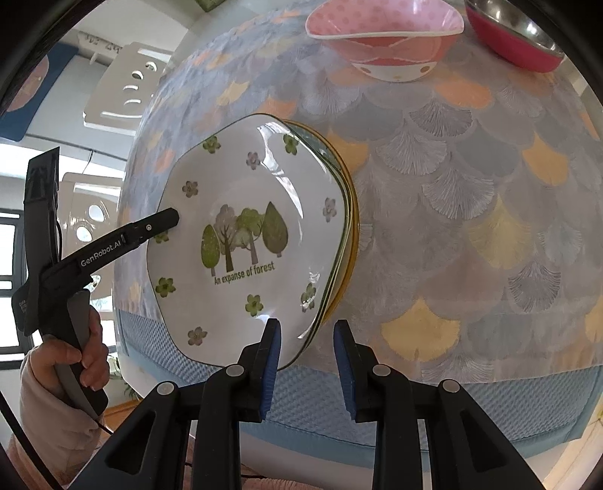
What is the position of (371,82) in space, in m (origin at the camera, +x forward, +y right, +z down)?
(0.155, 0.062, -0.168)

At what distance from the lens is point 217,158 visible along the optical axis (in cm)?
17.2

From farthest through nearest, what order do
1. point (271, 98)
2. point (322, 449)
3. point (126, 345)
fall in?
1. point (126, 345)
2. point (271, 98)
3. point (322, 449)

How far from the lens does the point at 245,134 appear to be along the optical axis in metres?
0.15

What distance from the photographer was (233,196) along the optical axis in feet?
0.59

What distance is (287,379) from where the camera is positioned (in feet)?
0.60

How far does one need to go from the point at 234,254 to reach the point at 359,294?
100mm

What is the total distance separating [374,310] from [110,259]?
18.6 centimetres

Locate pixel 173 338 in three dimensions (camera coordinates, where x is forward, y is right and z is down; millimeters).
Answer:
(172, -112, 61)

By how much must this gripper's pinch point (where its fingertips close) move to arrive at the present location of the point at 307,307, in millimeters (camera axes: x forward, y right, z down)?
(3, 1, -14)

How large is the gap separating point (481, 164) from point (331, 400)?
0.709 feet

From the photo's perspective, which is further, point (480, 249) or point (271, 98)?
point (271, 98)

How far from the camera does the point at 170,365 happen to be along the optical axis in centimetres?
25.6

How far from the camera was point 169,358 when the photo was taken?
25.6 centimetres

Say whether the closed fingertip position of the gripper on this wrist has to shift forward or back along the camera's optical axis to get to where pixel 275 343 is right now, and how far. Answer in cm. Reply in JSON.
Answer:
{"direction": "back", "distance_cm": 3.1}

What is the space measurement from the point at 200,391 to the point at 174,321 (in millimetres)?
135

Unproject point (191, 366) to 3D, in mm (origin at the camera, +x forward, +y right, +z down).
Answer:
(235, -133, 118)

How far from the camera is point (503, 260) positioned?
11.5cm

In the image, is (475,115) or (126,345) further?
(126,345)

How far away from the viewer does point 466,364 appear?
12.3cm

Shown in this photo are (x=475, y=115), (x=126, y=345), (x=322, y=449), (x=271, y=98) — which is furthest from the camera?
(x=126, y=345)

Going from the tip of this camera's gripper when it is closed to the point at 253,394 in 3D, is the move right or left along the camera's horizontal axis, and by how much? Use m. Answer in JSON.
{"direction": "left", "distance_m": 0.018}

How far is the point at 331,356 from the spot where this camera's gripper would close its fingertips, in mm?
52

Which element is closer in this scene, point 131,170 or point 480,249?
point 480,249

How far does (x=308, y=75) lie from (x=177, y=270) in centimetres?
23.7

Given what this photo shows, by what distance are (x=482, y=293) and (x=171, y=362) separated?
0.34m

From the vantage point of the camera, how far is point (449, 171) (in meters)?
0.13
